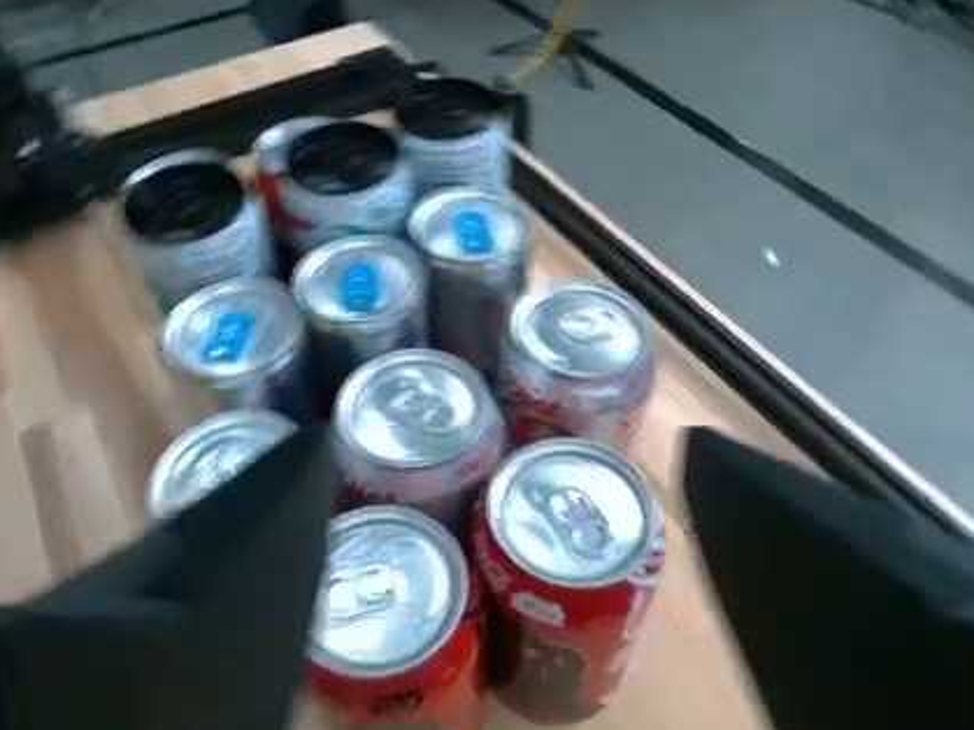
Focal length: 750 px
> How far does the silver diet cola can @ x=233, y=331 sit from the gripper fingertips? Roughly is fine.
About 20 cm.
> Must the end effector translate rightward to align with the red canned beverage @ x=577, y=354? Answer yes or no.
Yes.
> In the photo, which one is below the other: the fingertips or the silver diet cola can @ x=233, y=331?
In the photo, the fingertips are below the silver diet cola can @ x=233, y=331.
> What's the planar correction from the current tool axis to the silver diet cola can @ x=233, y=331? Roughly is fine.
You'd move 10 cm left and 5 cm down.
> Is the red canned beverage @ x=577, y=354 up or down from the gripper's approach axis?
Move the gripper down.
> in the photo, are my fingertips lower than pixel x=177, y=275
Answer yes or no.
Yes.
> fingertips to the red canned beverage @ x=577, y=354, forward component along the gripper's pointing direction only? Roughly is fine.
The red canned beverage @ x=577, y=354 is 17 cm ahead.
